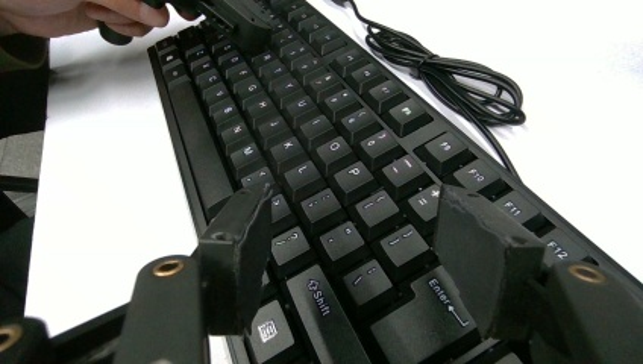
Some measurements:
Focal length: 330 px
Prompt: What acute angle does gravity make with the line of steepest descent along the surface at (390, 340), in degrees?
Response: around 88°

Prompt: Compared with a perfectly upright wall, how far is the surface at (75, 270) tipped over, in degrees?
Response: around 90°

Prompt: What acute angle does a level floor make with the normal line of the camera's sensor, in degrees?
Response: around 52°

